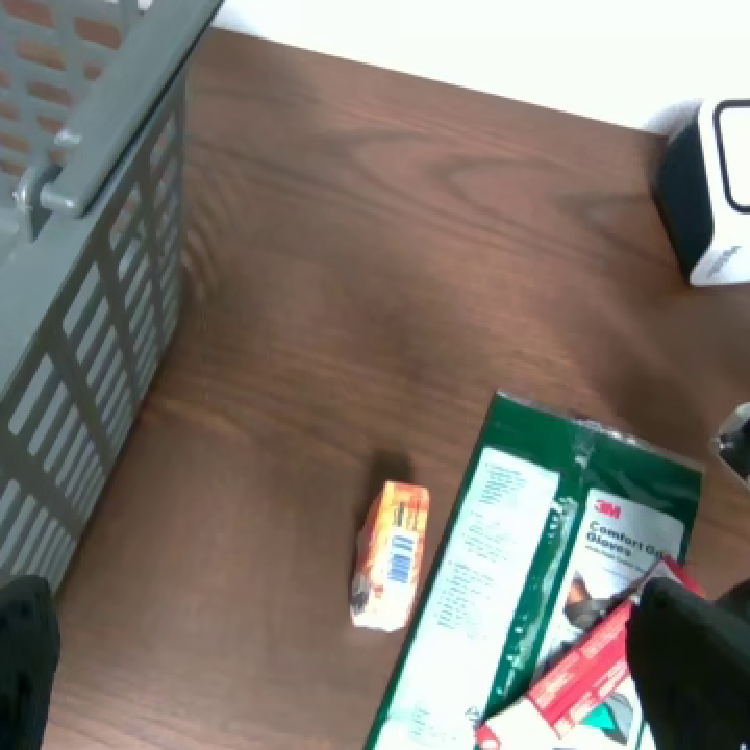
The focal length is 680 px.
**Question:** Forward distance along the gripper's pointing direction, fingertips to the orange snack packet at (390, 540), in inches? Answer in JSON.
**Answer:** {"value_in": 8.5}

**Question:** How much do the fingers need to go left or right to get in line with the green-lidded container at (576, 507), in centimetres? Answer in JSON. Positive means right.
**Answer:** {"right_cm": 14.7}

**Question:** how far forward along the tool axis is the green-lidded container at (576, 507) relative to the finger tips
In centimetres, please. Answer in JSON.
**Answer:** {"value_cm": 26.7}

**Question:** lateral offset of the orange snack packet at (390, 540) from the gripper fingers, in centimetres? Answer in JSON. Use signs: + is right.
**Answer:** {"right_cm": 2.9}

